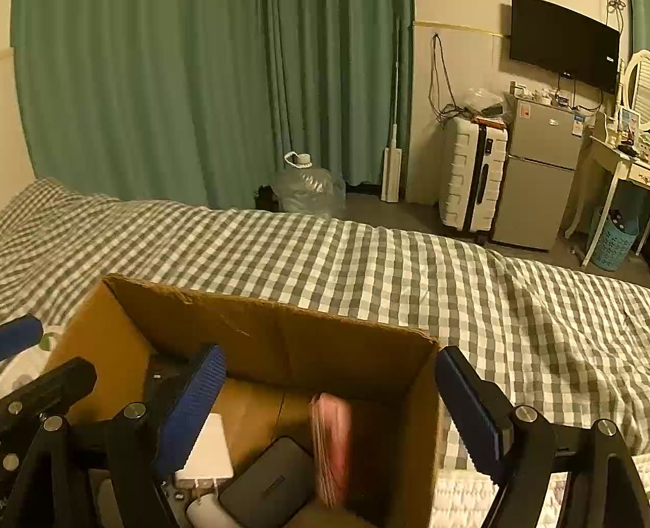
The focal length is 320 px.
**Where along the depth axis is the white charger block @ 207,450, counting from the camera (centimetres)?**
around 17.7 cm

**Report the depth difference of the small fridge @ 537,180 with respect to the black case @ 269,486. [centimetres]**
around 116.4 cm

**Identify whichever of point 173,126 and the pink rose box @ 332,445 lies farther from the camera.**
point 173,126

